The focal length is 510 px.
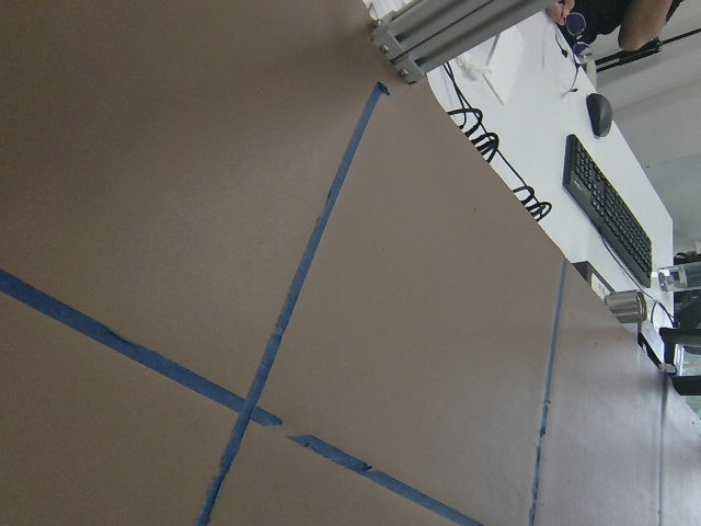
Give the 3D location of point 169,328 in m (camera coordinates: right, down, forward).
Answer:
(-0.117, 0.040, 0.329)

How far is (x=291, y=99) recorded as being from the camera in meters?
0.433

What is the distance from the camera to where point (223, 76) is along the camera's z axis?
0.390 meters

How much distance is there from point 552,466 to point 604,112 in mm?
928

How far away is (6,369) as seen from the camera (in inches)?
10.45

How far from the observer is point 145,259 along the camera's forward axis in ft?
1.068

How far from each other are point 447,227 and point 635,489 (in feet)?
1.841

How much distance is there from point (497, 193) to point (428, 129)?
142 millimetres

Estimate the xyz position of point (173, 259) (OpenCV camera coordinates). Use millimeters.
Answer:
(-118, -5, 338)

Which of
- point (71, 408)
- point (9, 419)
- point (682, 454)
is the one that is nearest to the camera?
point (9, 419)

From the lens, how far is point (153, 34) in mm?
355

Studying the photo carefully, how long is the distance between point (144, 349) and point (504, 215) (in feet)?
1.571

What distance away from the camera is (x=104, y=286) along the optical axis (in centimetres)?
30.6

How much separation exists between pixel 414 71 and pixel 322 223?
8.34 inches

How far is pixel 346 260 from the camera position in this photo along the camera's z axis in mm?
447

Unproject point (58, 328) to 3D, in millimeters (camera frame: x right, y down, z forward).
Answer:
(-164, 35, 285)

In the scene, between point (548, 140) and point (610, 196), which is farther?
point (610, 196)

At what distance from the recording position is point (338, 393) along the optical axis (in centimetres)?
41.6

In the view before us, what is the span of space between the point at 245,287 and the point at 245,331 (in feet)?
0.105

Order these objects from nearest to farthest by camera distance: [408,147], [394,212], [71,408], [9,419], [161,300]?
[9,419] < [71,408] < [161,300] < [394,212] < [408,147]

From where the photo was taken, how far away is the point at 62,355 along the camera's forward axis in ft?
0.934

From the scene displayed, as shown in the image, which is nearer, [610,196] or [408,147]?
[408,147]
